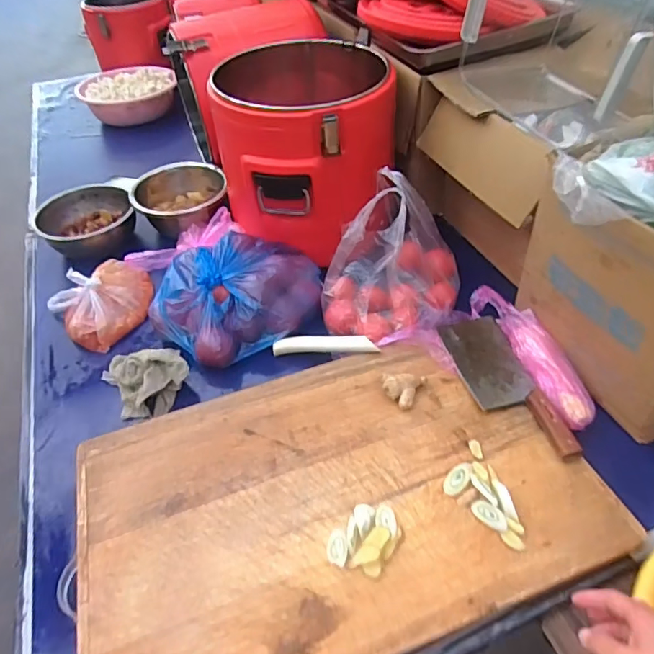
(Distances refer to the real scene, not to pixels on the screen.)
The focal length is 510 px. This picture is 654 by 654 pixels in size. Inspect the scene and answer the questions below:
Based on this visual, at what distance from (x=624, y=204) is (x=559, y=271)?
0.511 ft

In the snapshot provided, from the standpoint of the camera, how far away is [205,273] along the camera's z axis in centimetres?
93.8

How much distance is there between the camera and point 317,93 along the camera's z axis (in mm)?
1140

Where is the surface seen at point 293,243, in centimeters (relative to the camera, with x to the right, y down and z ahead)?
(-7.1, -17.7, 107.5)

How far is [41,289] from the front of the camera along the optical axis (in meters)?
1.134

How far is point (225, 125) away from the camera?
973 mm

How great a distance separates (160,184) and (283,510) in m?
0.847

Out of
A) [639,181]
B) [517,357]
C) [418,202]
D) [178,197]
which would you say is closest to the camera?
[639,181]

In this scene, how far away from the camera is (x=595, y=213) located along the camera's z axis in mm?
615

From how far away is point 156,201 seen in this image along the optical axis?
48.19 inches

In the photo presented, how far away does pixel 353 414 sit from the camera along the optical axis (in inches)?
31.79

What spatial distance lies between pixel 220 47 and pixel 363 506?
3.377ft

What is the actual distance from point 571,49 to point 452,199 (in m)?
0.371

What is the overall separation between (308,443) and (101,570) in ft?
1.053

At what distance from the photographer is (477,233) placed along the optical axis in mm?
1050

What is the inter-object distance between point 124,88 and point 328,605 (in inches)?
67.71

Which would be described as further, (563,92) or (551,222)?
(563,92)

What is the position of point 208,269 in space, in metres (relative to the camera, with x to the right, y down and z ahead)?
(-0.220, -0.106, 0.946)

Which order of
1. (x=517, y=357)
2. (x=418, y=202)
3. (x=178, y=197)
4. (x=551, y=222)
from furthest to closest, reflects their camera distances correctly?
(x=178, y=197) > (x=418, y=202) > (x=517, y=357) > (x=551, y=222)

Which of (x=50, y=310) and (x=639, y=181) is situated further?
(x=50, y=310)

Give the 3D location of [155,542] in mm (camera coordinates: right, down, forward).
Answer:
(-230, 290, 685)

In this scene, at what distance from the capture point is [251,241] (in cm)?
103.9

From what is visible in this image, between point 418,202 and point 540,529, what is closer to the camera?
point 540,529
